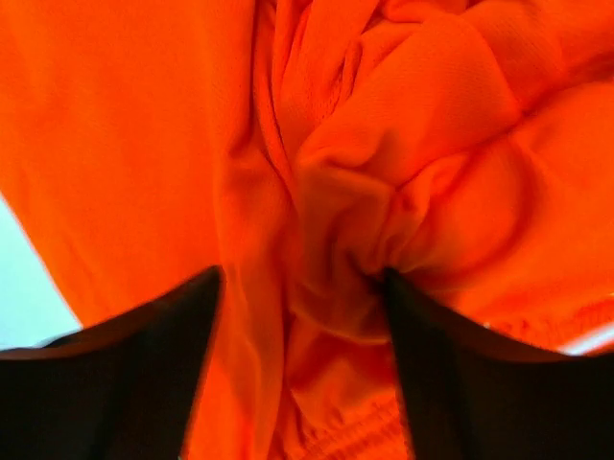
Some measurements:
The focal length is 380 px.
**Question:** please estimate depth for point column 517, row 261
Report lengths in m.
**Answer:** 0.131

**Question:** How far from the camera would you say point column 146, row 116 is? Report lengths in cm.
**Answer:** 14.9

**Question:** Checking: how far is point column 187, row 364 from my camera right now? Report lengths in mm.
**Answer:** 116

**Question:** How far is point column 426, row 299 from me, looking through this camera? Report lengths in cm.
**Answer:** 11.1

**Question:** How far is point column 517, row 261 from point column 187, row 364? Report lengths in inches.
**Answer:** 4.6

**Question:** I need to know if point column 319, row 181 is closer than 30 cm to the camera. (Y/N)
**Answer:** Y

